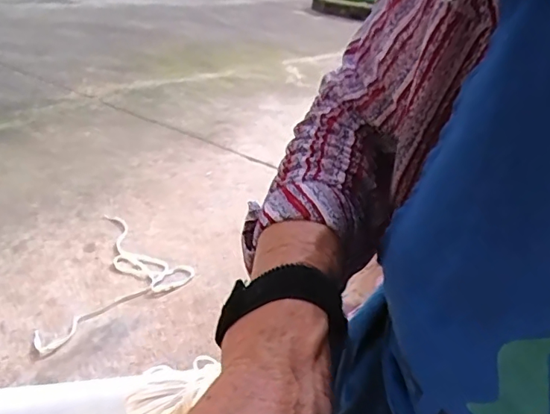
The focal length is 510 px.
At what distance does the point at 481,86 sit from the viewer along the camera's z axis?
0.742ft

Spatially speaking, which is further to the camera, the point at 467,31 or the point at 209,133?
the point at 209,133

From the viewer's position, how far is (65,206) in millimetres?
1320

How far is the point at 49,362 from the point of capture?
836 mm

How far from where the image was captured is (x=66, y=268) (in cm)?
108.0

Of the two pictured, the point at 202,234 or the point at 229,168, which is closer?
the point at 202,234

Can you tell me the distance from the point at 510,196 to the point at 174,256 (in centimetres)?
101.0

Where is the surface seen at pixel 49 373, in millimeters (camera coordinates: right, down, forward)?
(-367, 271, 818)

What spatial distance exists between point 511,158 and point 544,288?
55mm

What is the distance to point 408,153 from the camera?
0.29 meters

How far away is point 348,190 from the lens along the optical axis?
11.60 inches

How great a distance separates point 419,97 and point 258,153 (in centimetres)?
159.6

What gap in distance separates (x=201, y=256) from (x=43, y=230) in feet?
1.26

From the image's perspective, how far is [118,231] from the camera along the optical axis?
1.21 metres

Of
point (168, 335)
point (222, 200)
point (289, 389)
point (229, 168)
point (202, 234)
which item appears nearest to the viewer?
point (289, 389)

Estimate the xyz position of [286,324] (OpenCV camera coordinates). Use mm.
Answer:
(5, 51, 223)

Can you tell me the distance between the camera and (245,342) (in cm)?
22.5

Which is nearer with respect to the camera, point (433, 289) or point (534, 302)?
point (534, 302)

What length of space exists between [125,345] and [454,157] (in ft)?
2.57

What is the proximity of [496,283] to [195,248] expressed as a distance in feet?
3.41

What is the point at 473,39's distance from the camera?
252 mm

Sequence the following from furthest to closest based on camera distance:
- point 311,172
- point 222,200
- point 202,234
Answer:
1. point 222,200
2. point 202,234
3. point 311,172

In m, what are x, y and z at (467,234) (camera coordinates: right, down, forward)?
(0.087, 0.013, 0.232)
